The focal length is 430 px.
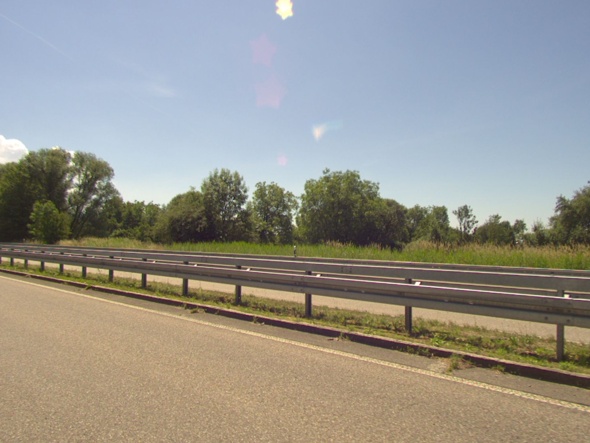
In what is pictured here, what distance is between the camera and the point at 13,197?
70.0 meters

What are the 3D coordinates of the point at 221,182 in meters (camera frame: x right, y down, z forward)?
(-7.25, -3.68, 41.71)

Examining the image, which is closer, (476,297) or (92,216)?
(476,297)

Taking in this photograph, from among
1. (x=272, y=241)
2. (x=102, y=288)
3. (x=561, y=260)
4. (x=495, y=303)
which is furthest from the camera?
(x=272, y=241)

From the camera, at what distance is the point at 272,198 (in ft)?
243

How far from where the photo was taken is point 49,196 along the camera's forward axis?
73824 mm

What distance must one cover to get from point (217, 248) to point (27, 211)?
169ft

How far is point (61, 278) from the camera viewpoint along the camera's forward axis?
13.8 m

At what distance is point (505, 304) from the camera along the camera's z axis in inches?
207

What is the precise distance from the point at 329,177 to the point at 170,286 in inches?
1864

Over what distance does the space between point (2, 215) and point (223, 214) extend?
167ft

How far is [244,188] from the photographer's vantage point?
42930 mm

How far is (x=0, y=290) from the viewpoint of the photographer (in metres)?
11.7

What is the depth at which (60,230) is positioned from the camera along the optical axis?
59938 mm

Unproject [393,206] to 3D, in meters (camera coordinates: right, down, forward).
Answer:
(13.21, -1.97, 57.01)

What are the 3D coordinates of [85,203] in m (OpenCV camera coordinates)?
(-37.61, -3.15, 76.02)

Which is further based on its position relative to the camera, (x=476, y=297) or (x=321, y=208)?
(x=321, y=208)

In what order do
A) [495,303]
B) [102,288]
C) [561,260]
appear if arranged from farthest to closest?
[561,260], [102,288], [495,303]

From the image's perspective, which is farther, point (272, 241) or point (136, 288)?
point (272, 241)

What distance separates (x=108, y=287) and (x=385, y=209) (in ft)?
161

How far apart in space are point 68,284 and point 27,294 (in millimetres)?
1713

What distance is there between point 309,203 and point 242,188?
59.7 ft

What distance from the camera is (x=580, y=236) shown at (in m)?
54.3
